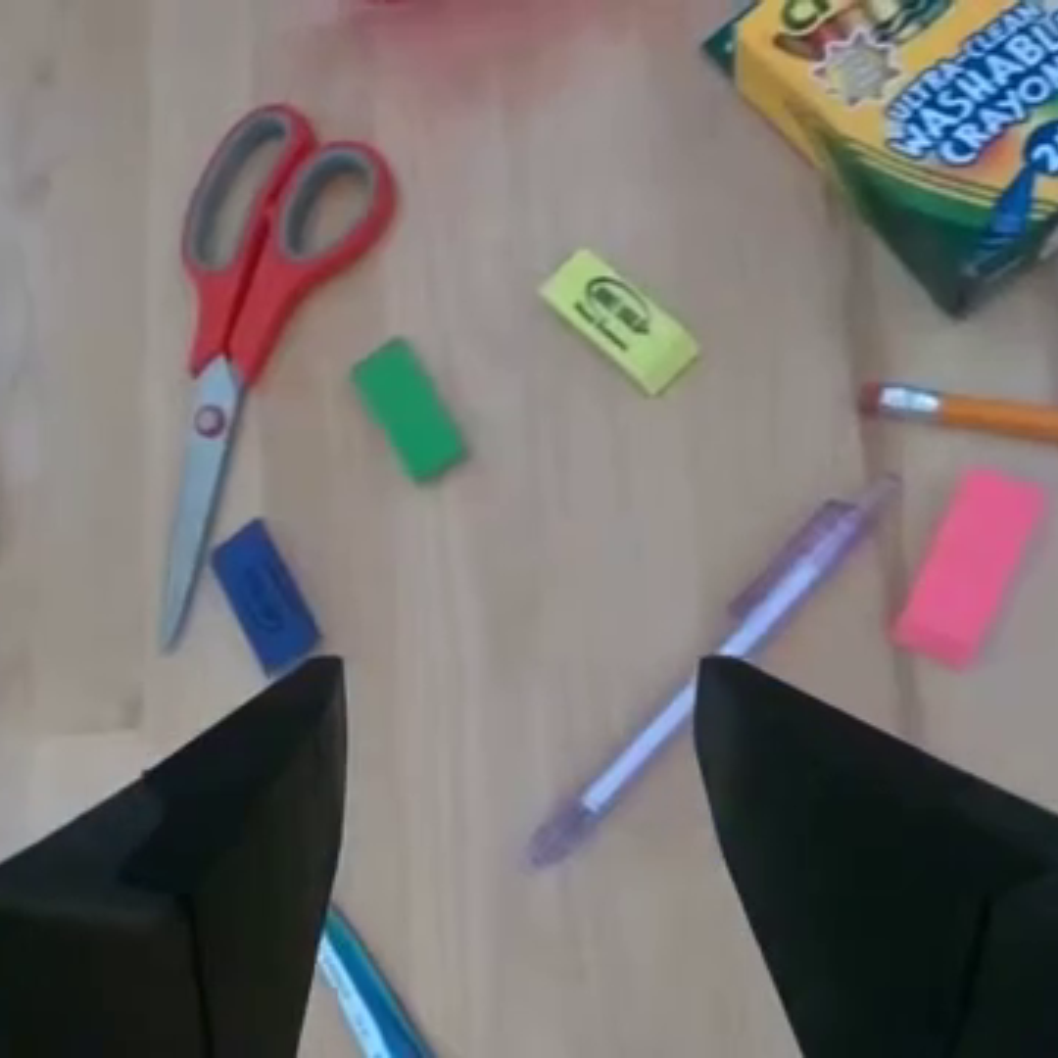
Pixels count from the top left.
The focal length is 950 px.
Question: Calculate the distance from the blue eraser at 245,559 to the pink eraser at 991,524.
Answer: 21.6 centimeters

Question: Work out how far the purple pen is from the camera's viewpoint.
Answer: 25.2 centimeters

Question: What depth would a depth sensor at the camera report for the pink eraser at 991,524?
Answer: 24.0 centimeters

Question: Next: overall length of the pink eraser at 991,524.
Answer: 5.0 centimeters

